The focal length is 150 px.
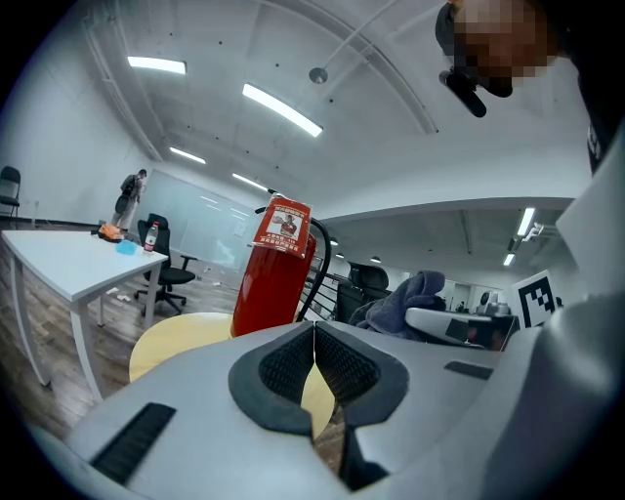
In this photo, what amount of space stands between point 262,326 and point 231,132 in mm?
4923

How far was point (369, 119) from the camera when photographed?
1993 mm

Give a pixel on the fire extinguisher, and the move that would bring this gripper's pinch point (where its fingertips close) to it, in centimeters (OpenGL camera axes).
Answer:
[275, 270], offset (-7.6, 1.6, -15.3)

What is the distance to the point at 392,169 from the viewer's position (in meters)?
2.129

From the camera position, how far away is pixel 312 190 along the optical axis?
4.392m

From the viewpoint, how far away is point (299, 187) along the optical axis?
5.112m

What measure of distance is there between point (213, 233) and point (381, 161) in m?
5.224

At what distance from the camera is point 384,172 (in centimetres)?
225.7

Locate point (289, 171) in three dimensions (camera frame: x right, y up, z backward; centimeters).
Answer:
(-77.6, 255.0, -445.7)

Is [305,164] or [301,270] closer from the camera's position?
[301,270]

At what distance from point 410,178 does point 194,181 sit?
6109 millimetres

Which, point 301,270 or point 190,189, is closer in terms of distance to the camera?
point 301,270

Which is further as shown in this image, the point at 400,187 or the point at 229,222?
the point at 229,222

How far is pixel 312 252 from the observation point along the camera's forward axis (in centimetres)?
30.4

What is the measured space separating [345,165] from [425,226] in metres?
2.917

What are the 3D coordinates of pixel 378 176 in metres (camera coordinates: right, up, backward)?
(1.151, 1.303, -2.346)

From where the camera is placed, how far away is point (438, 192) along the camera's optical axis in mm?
1412

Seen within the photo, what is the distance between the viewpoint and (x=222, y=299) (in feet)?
7.373
